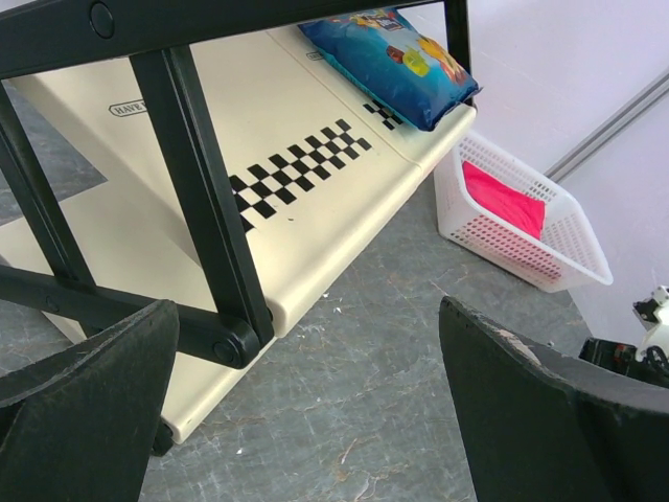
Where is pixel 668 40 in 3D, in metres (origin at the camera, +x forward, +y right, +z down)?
(0.835, 0.598, -0.378)

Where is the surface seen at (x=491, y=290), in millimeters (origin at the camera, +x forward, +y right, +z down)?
(791, 270, 67)

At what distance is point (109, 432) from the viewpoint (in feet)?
0.310

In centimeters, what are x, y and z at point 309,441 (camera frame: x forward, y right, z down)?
(44.8, -2.5, 19.0)

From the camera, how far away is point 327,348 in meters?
0.530

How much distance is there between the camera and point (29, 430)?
0.221 ft

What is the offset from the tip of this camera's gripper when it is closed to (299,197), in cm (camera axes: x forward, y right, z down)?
(15.2, -1.4, -5.5)

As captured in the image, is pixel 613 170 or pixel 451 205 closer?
pixel 451 205

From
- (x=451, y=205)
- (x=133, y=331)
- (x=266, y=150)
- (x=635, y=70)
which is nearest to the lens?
(x=133, y=331)

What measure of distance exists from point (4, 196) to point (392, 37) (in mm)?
421

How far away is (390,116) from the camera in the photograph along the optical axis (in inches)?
17.51

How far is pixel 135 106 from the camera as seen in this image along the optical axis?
10.57 inches

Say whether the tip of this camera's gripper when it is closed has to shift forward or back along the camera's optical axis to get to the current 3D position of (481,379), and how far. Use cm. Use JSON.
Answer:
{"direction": "back", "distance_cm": 3.5}

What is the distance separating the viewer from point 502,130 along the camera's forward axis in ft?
3.061

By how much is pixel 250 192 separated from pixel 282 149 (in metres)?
0.061

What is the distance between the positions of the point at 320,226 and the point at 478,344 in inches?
7.29

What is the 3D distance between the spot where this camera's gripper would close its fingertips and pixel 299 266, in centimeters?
11.1

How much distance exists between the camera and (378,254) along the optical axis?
0.687 meters

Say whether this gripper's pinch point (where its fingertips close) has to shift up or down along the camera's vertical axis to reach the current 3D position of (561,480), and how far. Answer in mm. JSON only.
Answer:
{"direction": "down", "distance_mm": 21}

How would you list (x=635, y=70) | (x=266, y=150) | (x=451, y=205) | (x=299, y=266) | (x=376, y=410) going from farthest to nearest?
(x=635, y=70) > (x=451, y=205) > (x=376, y=410) > (x=266, y=150) > (x=299, y=266)

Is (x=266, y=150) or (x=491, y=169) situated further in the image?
(x=491, y=169)

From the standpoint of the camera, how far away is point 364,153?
14.97 inches

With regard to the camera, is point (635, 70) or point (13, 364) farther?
point (635, 70)

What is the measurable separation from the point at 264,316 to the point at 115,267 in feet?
0.861

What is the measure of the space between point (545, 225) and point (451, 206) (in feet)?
1.045

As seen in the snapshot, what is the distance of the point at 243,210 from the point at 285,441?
10.60 inches

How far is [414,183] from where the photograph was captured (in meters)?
0.399
